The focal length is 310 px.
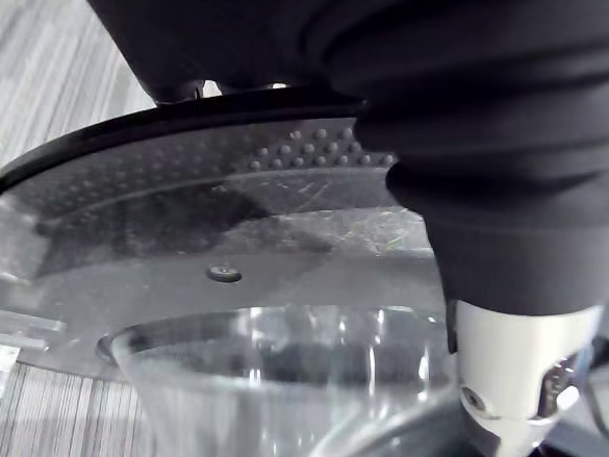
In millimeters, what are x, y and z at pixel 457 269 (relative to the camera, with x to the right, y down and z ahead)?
(35, 9, 71)

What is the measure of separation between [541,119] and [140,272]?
14.5cm

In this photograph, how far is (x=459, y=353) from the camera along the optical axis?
91mm

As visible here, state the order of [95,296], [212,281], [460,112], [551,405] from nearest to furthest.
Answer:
[460,112] → [551,405] → [212,281] → [95,296]

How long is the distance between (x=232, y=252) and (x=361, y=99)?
0.071 metres

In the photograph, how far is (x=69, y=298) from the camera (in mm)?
167

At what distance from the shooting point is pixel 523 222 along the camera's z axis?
5.4cm

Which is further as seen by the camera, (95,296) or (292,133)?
(95,296)

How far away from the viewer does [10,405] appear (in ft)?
1.362

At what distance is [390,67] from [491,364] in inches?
3.08

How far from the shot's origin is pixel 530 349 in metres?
0.076

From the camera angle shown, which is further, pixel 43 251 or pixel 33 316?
pixel 33 316

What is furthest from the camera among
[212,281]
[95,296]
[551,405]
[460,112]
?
[95,296]

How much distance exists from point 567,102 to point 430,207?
0.088 ft

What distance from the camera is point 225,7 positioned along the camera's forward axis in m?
0.064

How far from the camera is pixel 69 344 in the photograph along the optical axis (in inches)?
8.66

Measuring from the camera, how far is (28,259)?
14.7 cm

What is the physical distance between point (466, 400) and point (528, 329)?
0.107 ft

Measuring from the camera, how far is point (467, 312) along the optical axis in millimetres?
81

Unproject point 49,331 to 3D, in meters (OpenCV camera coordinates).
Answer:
(-0.158, 0.064, 0.202)

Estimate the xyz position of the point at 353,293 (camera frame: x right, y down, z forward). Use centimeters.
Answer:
(2.0, 2.7, 12.9)

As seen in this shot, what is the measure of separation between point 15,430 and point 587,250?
2.014ft

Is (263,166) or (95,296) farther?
(95,296)
